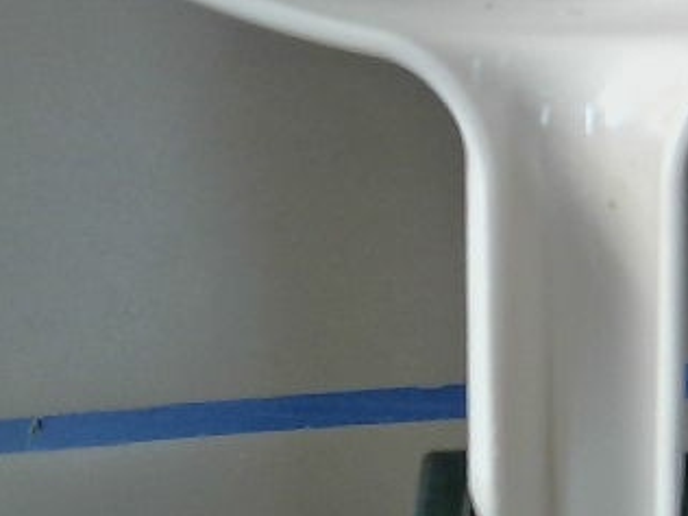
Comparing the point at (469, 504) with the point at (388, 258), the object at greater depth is the point at (388, 258).
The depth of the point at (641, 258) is 138 mm.
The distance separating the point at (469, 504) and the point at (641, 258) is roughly 42 mm.
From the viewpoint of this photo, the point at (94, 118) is 248 mm away.
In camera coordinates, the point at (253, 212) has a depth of 250 mm.
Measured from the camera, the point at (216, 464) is 270 mm away.
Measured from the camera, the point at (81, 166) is 252 mm away.
